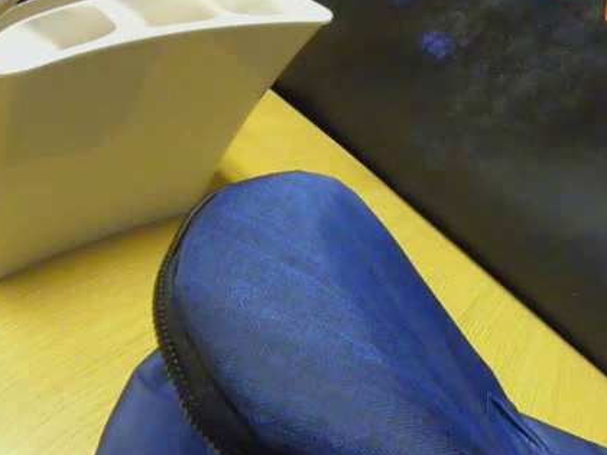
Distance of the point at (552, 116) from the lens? 459 mm
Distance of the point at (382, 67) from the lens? 573 mm
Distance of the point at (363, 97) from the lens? 603 mm
